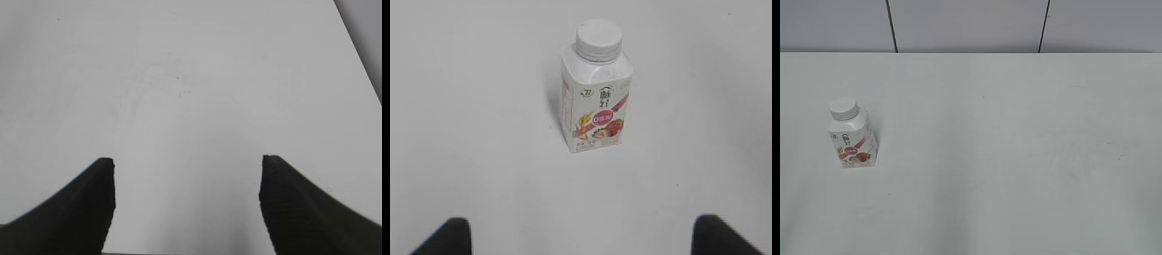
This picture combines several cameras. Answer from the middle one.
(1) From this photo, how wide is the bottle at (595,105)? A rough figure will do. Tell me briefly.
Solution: It measures about 6 cm.
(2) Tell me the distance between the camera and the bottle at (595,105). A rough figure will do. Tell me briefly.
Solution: I'd say 36 cm.
